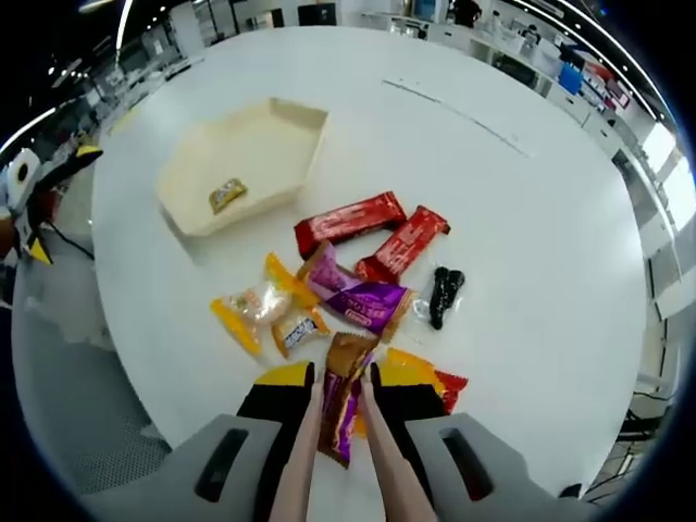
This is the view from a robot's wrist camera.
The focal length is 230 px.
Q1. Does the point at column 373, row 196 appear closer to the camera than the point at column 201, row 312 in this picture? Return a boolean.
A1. False

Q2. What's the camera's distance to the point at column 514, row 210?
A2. 20.7 cm

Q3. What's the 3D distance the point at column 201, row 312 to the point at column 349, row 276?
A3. 13.4 cm

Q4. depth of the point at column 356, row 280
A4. 16.8 cm

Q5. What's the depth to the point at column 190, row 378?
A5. 14.9 cm

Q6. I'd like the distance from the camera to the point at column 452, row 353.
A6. 15.5 cm

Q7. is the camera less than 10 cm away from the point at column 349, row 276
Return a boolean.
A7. False

